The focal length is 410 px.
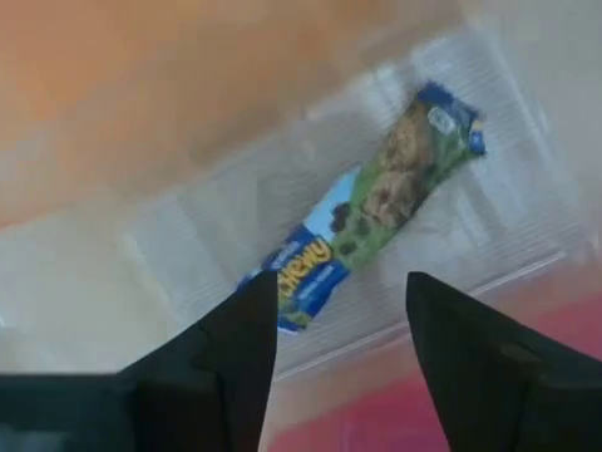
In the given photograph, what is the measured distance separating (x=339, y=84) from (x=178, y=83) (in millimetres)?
73

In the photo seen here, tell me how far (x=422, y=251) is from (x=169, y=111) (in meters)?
0.135

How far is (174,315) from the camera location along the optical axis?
8.45 inches

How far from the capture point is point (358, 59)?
177 millimetres

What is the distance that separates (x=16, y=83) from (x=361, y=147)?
17.1 cm

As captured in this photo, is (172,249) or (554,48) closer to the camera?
(554,48)

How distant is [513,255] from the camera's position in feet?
0.611

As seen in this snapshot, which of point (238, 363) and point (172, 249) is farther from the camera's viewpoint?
point (172, 249)

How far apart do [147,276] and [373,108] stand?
0.462ft

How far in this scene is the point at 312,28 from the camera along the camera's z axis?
17.4cm

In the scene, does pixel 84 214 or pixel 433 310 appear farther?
pixel 84 214

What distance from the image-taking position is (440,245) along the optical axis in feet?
0.627

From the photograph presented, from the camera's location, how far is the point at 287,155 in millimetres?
190

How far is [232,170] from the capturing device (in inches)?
7.66

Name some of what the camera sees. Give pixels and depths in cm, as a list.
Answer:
- green-and-blue granola bar (379, 202): 16.0 cm

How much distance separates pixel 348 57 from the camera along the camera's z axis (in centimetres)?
17.7

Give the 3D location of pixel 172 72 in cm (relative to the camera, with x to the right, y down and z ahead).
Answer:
(-5.9, -7.0, 18.4)

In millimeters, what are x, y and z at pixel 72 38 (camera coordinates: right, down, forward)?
(-106, -87, 186)
